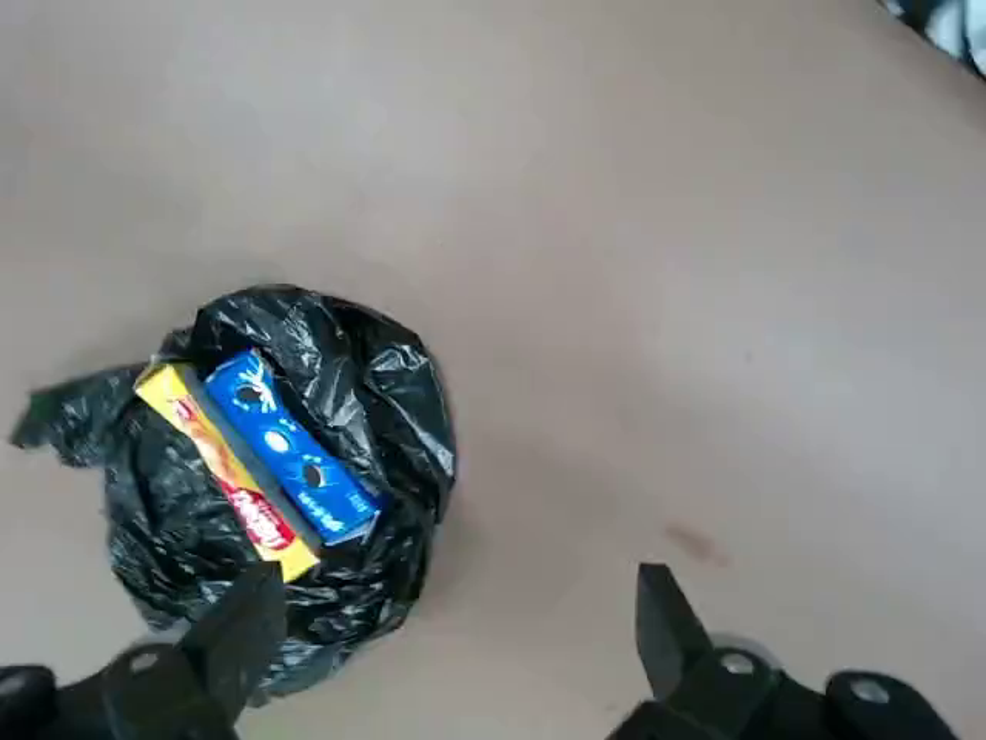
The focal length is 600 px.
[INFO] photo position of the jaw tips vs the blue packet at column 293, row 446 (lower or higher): Lower
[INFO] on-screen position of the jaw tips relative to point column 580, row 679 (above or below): Above
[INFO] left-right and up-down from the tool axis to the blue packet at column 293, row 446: Left: 167 mm, down: 50 mm
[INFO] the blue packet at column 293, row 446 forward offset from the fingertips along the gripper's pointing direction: 339 mm
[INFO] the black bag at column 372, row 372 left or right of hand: Left
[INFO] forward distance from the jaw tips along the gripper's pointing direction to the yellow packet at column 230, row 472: 306 mm
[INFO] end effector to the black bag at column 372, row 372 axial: 349 mm
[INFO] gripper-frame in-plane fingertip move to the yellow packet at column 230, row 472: Left: 207 mm, down: 63 mm
